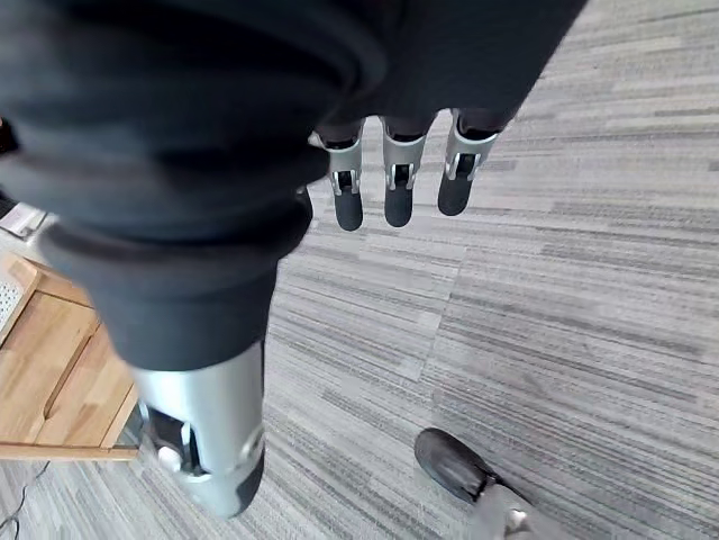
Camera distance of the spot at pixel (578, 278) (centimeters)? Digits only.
54.3

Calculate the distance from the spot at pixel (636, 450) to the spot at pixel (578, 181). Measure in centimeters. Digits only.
41.4

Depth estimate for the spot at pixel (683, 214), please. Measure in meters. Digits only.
0.504

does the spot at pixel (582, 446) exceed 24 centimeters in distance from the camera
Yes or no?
yes

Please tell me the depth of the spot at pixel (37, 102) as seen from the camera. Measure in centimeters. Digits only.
4.1

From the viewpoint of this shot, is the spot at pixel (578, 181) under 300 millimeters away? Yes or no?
no

